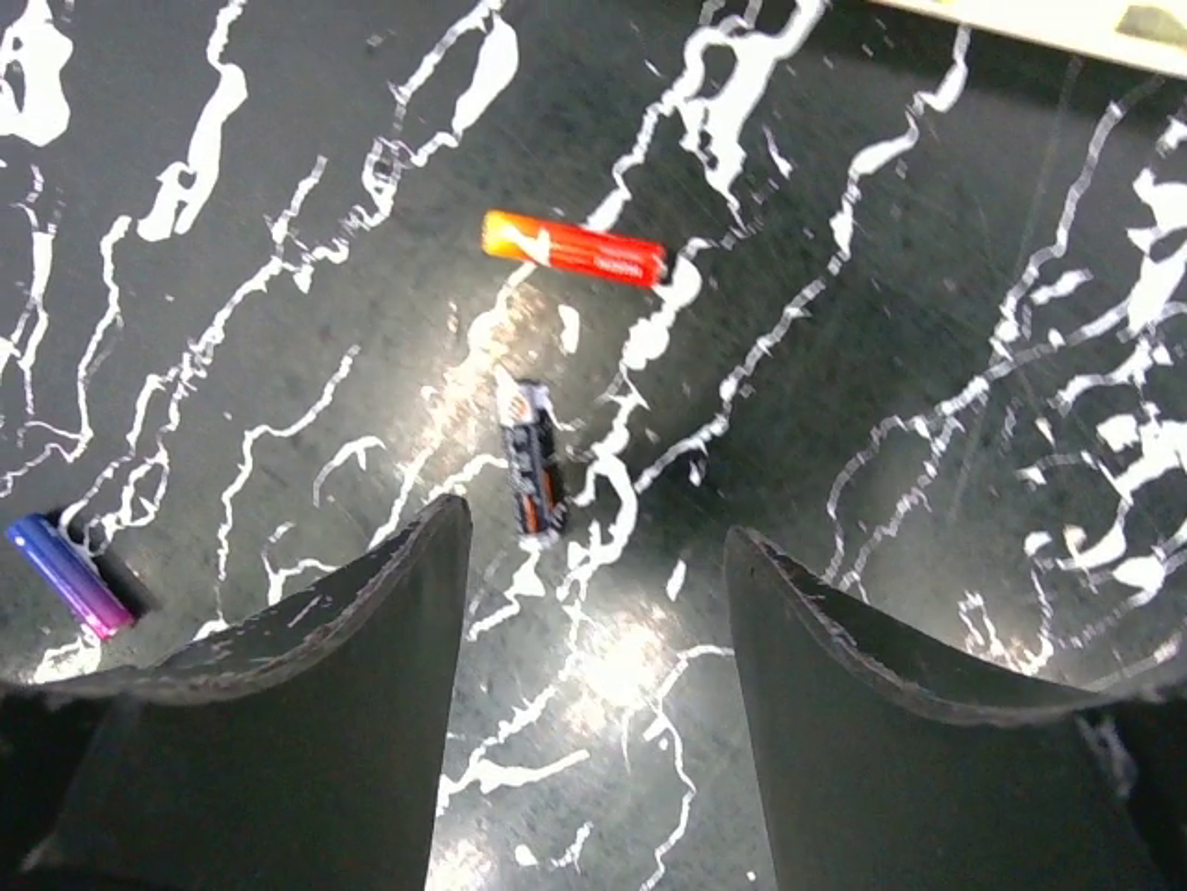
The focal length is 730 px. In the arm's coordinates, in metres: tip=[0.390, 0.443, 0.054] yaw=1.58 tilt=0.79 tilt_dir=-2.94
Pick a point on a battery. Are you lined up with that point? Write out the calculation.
Battery: pixel (525, 407)
Where the gripper would land if lowered vertically: (622, 514)
Offset right in the image ≈ -0.023 m
Offset up in the image ≈ 0.027 m
Image right, in the arm's axes = (cos(yaw), sin(yaw)) = (cos(1.58), sin(1.58)) = (-0.009, 1.000)
Image up, in the arm's axes = (-sin(yaw), cos(yaw)) = (-1.000, -0.009)
Move = offset right · image right + offset up · image up = -0.023 · (-0.009, 1.000) + 0.027 · (-1.000, -0.009) = (-0.027, -0.023) m
New position = tip + move = (0.390, 0.443) + (-0.027, -0.023) = (0.363, 0.420) m
Length of the move = √((-0.027)² + (-0.023)²) = 0.035 m
Lined up (within 0.02 m)? 0.035 ≥ 0.02, so no
